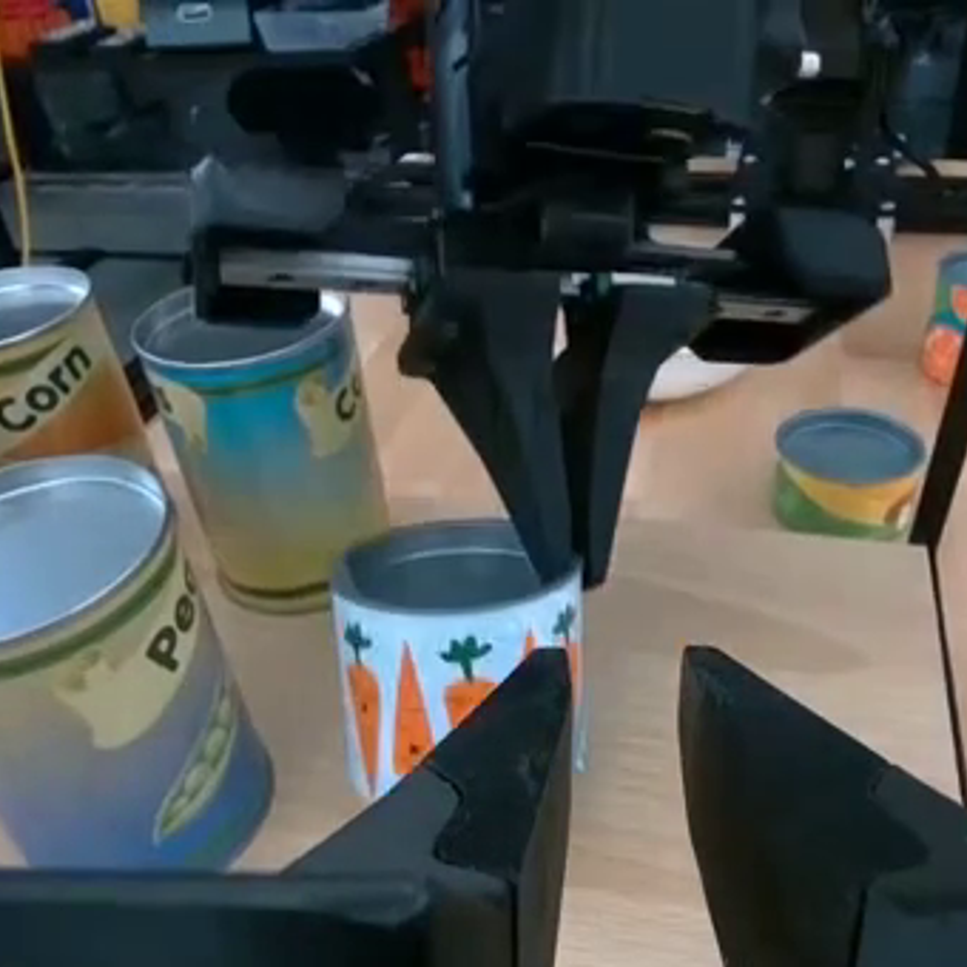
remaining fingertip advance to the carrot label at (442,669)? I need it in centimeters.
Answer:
8.1 cm
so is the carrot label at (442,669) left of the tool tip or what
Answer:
yes
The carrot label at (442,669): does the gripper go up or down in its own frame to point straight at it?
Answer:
down
